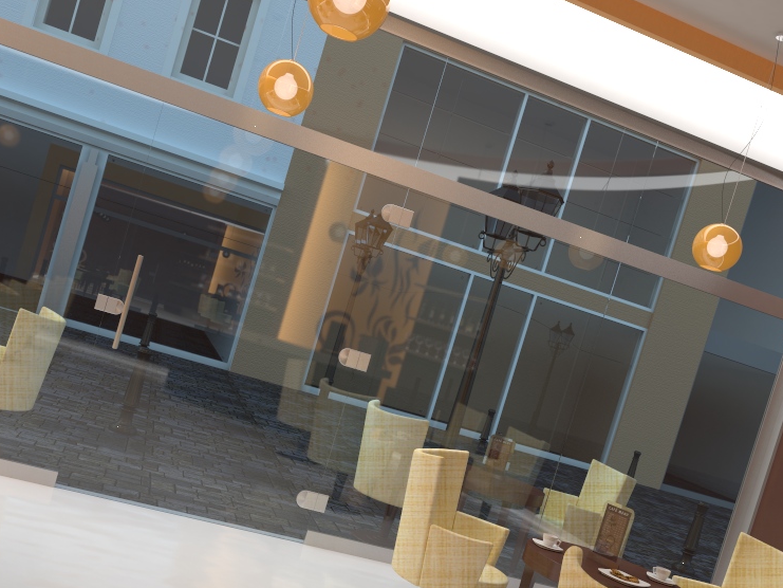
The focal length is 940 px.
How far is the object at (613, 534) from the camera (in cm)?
502.3
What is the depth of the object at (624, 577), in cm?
474.8
